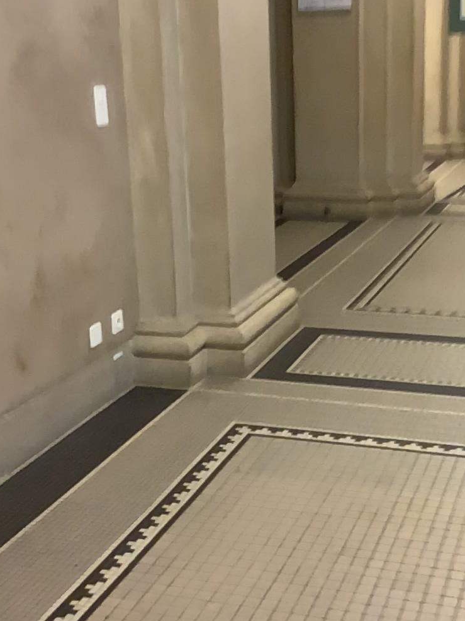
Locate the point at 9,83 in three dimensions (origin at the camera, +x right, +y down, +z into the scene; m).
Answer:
(-0.72, -0.74, 3.32)

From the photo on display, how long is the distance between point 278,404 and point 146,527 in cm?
104

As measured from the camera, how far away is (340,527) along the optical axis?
9.67 feet

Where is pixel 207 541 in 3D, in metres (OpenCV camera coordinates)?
(-0.07, 0.66, 2.91)

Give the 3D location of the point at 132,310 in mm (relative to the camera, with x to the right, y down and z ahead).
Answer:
(-417, -2, 4264)

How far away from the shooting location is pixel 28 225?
11.4ft

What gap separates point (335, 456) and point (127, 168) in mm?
1492

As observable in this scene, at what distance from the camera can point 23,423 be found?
354cm

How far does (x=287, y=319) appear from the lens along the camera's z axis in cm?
489

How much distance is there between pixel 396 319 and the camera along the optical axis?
4837 millimetres

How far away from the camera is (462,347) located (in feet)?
14.6

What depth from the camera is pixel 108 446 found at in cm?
362

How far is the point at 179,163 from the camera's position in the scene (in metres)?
4.15

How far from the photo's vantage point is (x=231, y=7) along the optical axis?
4295 millimetres
